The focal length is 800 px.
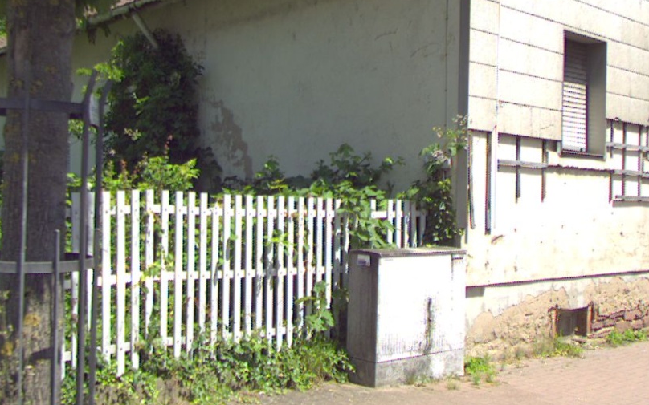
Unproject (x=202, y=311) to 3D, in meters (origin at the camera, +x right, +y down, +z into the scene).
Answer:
(-0.89, 0.76, 5.66)

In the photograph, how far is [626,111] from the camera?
9299 millimetres

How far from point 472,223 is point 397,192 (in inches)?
29.0

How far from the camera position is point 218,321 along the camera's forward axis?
574cm

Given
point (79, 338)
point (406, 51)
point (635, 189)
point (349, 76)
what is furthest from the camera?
point (635, 189)

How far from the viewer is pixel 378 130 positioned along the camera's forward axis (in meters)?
7.93

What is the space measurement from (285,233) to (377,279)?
0.80m

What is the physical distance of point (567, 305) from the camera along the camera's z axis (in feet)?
28.0

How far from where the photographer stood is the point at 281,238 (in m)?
6.08

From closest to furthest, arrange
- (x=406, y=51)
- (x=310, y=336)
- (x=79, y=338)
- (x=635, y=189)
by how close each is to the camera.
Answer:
(x=79, y=338) < (x=310, y=336) < (x=406, y=51) < (x=635, y=189)

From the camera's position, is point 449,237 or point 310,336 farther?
point 449,237

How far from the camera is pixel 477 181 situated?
7359 millimetres

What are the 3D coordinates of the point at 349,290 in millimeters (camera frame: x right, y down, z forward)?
(194, 694, 6528)

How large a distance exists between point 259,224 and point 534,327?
11.4 ft

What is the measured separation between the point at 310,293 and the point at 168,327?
134 cm

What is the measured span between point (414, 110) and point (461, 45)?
74cm

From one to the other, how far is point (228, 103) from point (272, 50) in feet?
3.17

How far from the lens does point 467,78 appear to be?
7170mm

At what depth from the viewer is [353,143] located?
26.8 feet

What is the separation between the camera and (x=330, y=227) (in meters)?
6.58

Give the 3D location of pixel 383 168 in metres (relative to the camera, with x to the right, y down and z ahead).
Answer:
(0.56, -0.32, 7.79)

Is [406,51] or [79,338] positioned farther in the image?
[406,51]

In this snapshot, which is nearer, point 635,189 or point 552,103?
point 552,103
